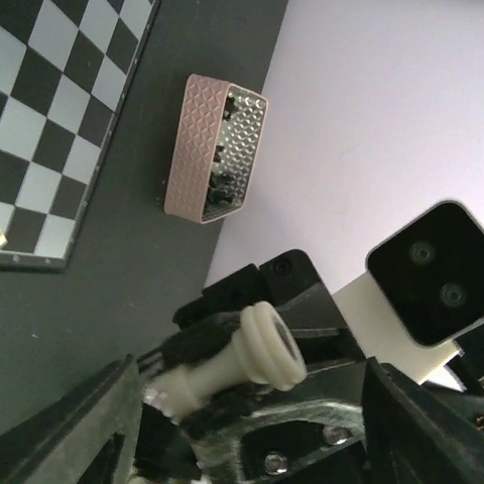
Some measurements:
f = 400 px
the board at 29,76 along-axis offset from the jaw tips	18.9 centimeters
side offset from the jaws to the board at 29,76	14.0 centimeters left
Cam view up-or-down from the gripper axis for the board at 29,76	Up
